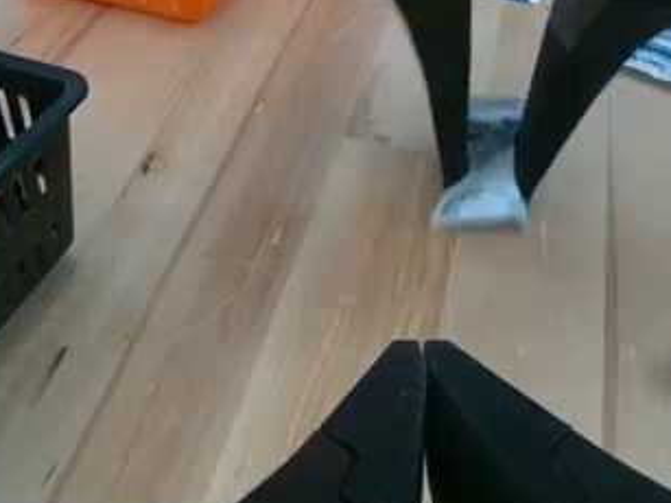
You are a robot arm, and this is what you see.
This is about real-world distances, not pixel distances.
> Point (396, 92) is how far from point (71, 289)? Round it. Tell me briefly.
About 13 cm.
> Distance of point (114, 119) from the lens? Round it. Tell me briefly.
That's 25 cm.
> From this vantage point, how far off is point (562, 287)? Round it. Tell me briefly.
Looks like 20 cm.
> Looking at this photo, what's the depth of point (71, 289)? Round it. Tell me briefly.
The depth is 20 cm.
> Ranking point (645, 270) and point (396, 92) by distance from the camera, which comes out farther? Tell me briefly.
Looks like point (396, 92).
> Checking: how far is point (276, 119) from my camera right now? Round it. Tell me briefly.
Its depth is about 25 cm.
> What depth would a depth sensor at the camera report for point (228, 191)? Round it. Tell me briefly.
The depth is 23 cm.
